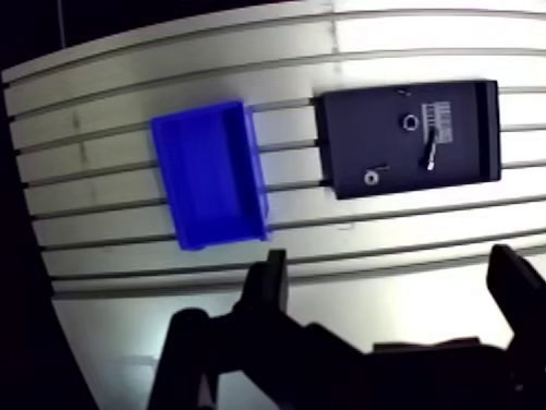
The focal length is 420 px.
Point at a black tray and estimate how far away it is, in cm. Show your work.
Location: (347, 131)
Endpoints: (404, 85), (415, 190)
Span in pixels = sqrt((415 - 404)^2 + (190 - 85)^2) = 106 px
True span ≈ 13.0 cm
Depth = focal length * true span / span in pixels = 420 * 13.0 / 106 = 51.5 cm
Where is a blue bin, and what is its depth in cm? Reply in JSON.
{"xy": [207, 180], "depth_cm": 50.6}
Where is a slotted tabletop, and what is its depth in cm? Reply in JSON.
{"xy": [129, 97], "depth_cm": 47.3}
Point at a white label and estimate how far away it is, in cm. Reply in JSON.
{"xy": [439, 112], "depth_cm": 48.2}
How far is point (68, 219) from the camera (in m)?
0.520
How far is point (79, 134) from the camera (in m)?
0.489
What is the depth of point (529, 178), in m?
0.516
